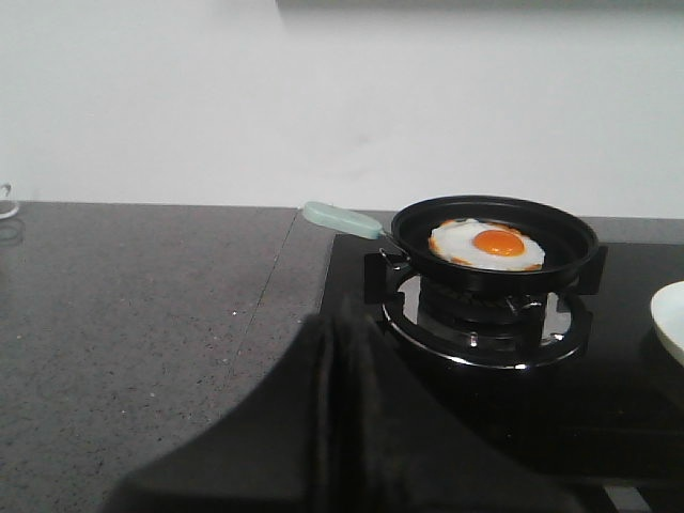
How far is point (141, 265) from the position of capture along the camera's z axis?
1.905 ft

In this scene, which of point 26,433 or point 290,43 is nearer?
point 26,433

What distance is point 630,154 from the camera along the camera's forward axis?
69.0 centimetres

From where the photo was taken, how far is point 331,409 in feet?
0.323

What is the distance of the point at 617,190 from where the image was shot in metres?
0.712

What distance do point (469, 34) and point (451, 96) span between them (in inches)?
2.98

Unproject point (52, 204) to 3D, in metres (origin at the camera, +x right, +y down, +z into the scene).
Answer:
(-0.415, -0.040, 0.757)

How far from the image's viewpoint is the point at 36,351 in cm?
43.4

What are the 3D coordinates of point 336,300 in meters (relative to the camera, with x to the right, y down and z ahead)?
(-0.007, 0.066, 0.505)

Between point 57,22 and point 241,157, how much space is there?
27.8 centimetres

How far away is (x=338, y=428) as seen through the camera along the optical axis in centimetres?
10.2

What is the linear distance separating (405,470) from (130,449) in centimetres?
33.1

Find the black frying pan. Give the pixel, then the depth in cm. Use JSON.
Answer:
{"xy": [495, 244], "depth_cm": 44.3}

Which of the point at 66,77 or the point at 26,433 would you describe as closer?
the point at 26,433

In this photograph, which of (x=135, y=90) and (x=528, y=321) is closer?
(x=528, y=321)

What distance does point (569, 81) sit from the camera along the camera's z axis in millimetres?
657

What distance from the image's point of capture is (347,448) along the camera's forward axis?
9.0 cm

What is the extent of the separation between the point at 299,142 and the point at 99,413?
441 mm
